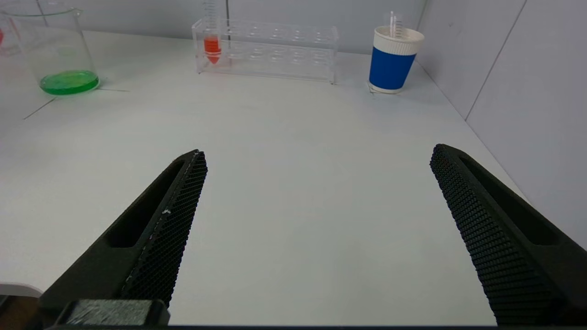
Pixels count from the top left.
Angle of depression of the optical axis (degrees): 39
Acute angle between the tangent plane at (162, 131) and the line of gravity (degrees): 90
